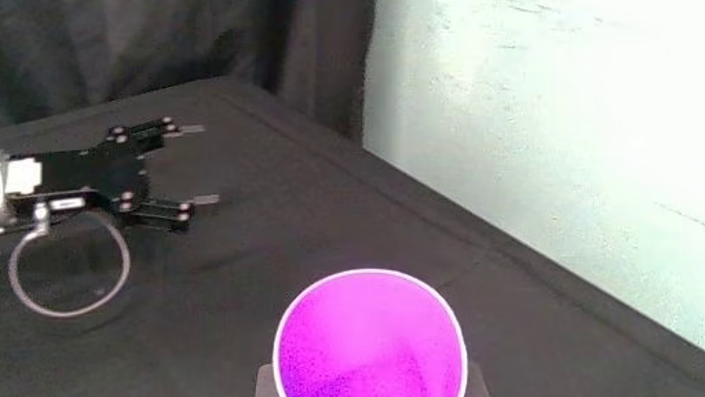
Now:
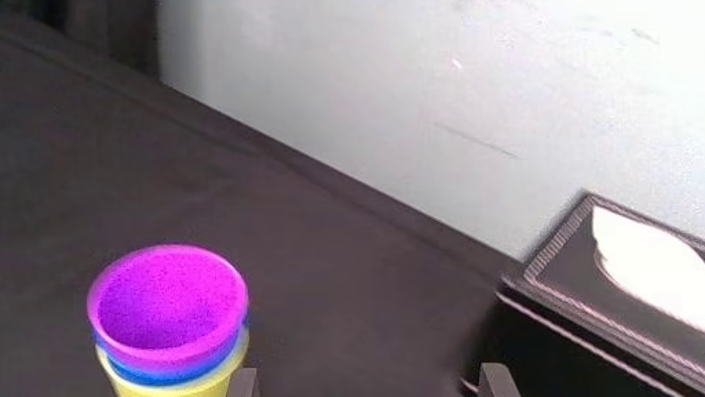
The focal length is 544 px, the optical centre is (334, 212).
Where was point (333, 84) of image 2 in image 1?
[537, 151]
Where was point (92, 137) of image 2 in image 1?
[321, 215]
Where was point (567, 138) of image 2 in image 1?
out of view
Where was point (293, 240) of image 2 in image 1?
[524, 347]
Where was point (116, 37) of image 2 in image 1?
[322, 97]
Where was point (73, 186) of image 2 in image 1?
[311, 269]
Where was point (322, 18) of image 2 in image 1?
[531, 85]
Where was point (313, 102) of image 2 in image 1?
[512, 166]
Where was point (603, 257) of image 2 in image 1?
out of view
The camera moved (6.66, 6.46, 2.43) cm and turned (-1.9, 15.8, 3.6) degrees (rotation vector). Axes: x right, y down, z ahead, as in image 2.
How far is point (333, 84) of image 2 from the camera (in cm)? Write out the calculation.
Match in image 1: (537, 151)
Lens distortion: small
Without the rotation = (537, 151) rotated by (1.9, -15.8, -3.6) degrees = (375, 129)
Parallax in y = 129 - 84 = 45 px
Pixels from centre = 129 - 212 = -83 px
Depth = (focal length · move down - pixels from centre · move ahead) / parallax = (544 · 6.46 - (-83) · 2.43) / 45 = (3514.24 - (-201.69)) / 45 = 3715.93 / 45 = 82.6 cm
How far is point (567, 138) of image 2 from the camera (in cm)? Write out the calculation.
Match in image 1: out of view, so can't triangulate
Depth by eye ≈ 63.2 cm
